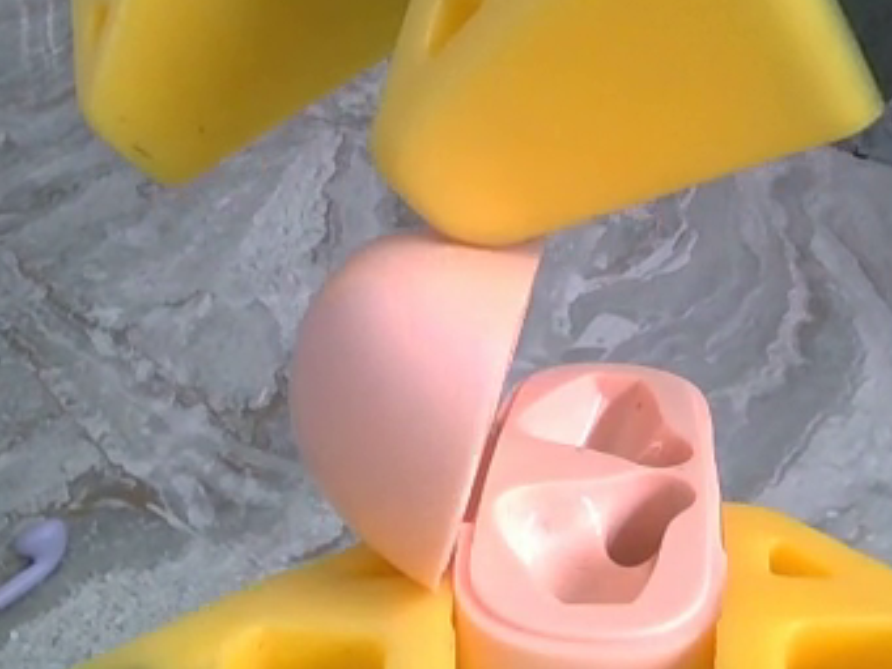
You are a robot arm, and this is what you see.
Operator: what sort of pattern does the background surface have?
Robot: swirly, marbled veins
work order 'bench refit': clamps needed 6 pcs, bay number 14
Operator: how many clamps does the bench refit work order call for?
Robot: the bench refit work order calls for 6 clamps.
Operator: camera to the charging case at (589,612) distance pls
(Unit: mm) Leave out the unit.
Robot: 69
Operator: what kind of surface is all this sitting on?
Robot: it's on a grey surface that looks like marble.
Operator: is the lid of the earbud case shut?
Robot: no, it's open
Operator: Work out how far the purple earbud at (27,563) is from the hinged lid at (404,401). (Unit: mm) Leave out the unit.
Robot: 341
